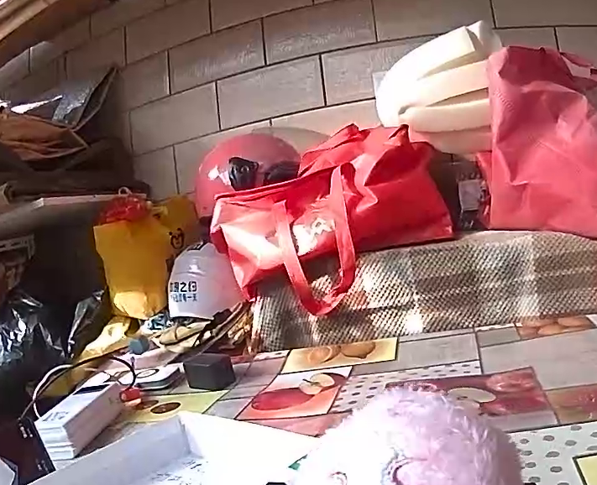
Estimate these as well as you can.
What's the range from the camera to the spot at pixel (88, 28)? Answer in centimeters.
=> 142.6
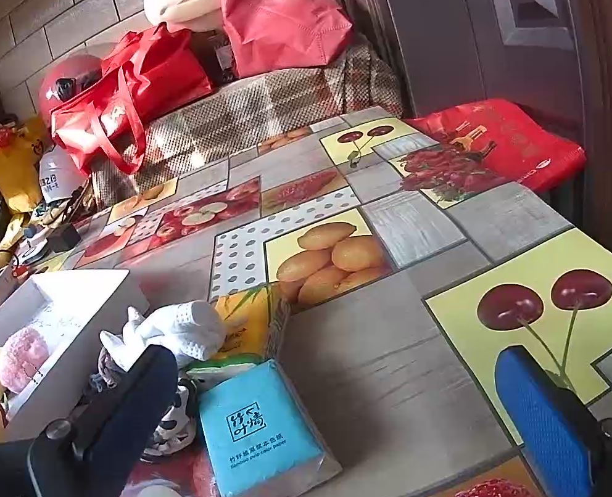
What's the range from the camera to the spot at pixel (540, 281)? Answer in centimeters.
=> 20.4
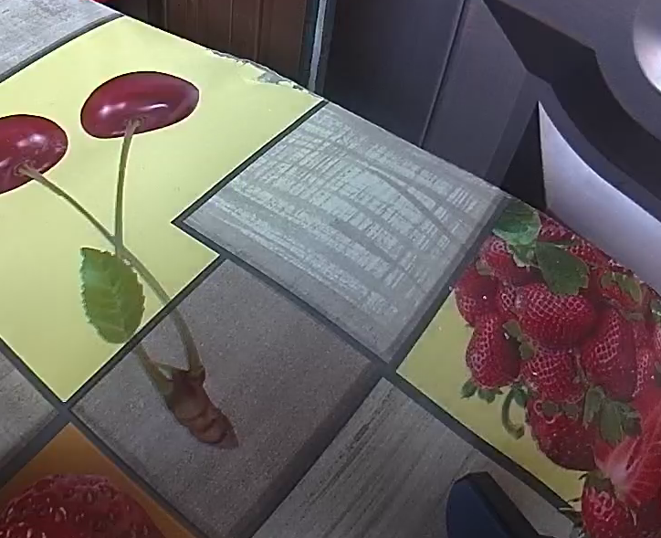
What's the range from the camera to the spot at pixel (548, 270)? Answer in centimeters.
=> 15.5
